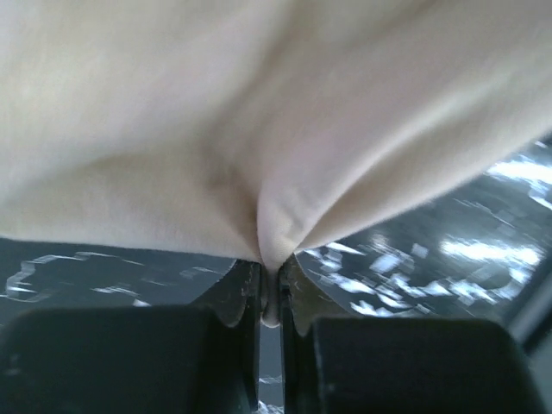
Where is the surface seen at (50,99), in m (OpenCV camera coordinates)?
(-0.079, -0.039, 0.116)

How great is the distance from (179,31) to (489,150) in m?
0.124

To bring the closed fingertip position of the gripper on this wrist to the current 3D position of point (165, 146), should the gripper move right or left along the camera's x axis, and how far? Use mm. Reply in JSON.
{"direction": "left", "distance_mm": 41}

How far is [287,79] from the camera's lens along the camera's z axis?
0.120m

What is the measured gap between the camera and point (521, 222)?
6.17 inches

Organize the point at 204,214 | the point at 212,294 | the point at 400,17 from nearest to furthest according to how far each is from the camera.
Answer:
the point at 212,294
the point at 400,17
the point at 204,214

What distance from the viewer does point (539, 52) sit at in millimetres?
117

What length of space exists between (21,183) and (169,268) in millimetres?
68

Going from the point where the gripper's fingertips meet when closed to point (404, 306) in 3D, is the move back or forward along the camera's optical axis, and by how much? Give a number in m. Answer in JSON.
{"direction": "forward", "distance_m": 0.033}

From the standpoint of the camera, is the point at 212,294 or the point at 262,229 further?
the point at 262,229

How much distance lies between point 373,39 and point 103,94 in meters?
0.095

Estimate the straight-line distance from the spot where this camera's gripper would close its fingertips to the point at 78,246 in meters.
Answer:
0.088

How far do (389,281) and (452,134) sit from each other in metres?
0.079

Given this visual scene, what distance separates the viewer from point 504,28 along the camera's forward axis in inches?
4.46

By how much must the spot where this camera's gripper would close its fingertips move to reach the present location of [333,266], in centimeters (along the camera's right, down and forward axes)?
(2.9, 0.8, 1.6)

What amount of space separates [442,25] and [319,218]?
8.0 cm

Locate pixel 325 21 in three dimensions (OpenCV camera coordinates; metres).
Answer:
(0.016, -0.063, 0.110)

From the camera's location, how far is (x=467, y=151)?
0.436ft

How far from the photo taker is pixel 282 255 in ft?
0.430

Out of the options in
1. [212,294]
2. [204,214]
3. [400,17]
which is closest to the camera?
[212,294]

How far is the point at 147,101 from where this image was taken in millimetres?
118

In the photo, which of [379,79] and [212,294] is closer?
[212,294]

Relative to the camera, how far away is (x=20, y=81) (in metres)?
0.113

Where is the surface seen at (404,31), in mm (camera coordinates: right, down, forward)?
(43, -61, 113)

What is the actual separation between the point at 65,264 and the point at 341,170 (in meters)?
0.133

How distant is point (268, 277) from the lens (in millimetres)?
126
